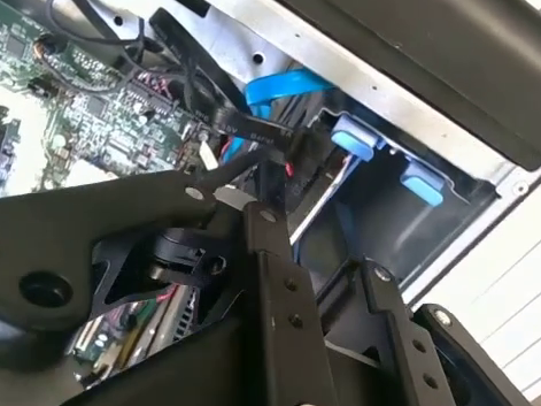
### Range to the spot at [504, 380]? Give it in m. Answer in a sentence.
Measured from the camera, the spot at [504, 380] is 0.099 m away.

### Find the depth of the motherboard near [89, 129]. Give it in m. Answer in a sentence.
The distance from the camera to the motherboard near [89, 129] comes out to 0.321 m.

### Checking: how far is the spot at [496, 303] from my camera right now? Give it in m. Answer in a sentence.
The range from the camera to the spot at [496, 303] is 0.378 m.

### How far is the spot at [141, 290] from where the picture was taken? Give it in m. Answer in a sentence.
The spot at [141, 290] appears at a camera distance of 0.103 m.

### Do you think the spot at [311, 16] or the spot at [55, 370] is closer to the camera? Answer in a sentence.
Between the spot at [311, 16] and the spot at [55, 370], the lens is nearest to the spot at [55, 370].

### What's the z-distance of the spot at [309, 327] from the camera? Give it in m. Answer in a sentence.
From where the picture was taken, the spot at [309, 327] is about 0.084 m away.

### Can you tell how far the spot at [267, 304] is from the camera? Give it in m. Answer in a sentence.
The spot at [267, 304] appears at a camera distance of 0.085 m.

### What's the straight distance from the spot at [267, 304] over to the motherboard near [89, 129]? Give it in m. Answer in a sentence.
distance from the spot at [267, 304] to the motherboard near [89, 129] is roughly 0.276 m

